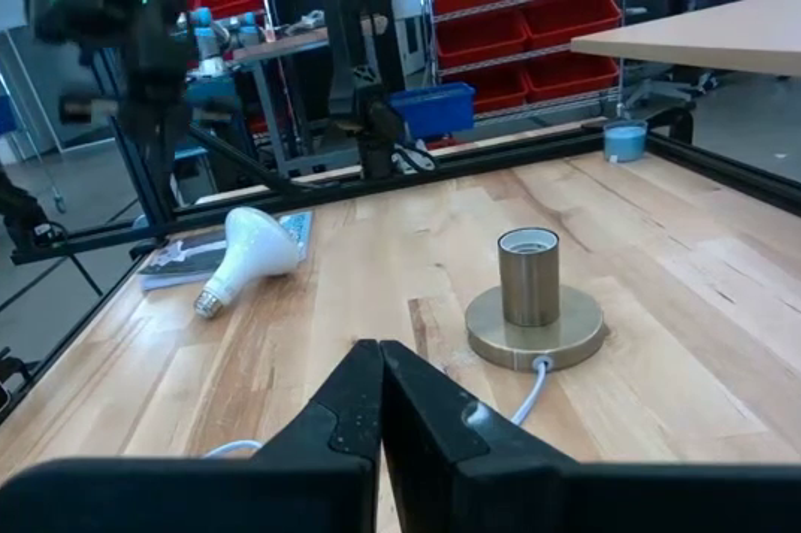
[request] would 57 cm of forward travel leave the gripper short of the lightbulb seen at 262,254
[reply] no
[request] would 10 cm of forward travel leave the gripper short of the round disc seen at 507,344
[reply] yes
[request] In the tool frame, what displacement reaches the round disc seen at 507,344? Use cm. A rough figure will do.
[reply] right by 11 / down by 10 / forward by 19
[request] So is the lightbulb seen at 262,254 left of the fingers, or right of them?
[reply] left
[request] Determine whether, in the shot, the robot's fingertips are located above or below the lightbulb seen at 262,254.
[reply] below
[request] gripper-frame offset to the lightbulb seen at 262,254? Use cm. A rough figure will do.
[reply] left by 8 / down by 10 / forward by 37
